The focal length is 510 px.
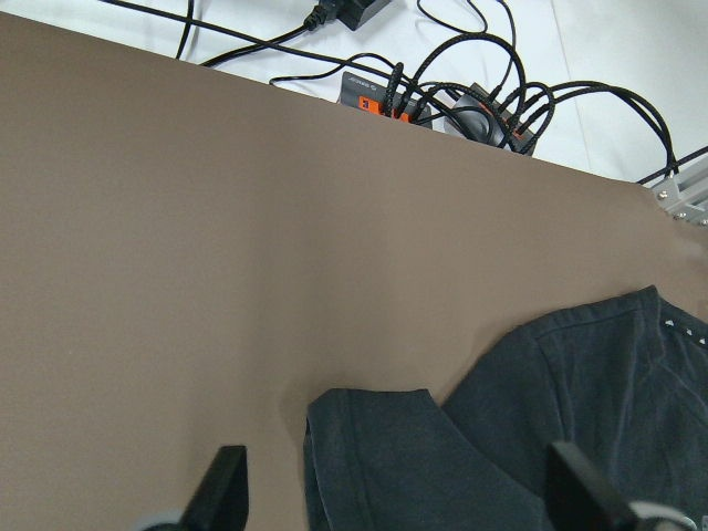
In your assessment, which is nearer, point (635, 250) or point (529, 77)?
point (635, 250)

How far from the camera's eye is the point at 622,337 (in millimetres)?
424

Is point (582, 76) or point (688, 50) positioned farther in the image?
point (688, 50)

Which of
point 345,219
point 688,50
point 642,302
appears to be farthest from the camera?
point 688,50

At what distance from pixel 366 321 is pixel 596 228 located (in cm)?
25.8

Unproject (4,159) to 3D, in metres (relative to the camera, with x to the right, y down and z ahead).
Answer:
(-0.197, -0.061, 0.289)

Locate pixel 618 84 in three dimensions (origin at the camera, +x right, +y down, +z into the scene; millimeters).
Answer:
(381, -265, 739)

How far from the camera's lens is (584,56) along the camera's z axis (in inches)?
28.89

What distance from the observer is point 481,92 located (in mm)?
594

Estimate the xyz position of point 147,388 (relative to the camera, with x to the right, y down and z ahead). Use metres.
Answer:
(-0.111, 0.065, 0.277)

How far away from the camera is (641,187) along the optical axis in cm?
51.3

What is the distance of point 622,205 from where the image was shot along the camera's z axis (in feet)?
1.618

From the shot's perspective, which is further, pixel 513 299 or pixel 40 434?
pixel 513 299

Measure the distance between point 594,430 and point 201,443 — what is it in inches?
11.01

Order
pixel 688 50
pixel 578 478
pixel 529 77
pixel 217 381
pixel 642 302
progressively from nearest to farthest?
pixel 578 478 → pixel 217 381 → pixel 642 302 → pixel 529 77 → pixel 688 50

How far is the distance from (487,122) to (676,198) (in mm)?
196

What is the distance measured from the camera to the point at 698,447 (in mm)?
411

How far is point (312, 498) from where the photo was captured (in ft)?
0.936

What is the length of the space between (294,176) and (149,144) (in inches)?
3.73

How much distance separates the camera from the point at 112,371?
0.273m

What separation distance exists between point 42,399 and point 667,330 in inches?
18.97

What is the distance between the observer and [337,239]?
35.4 cm

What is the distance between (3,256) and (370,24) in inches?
17.63
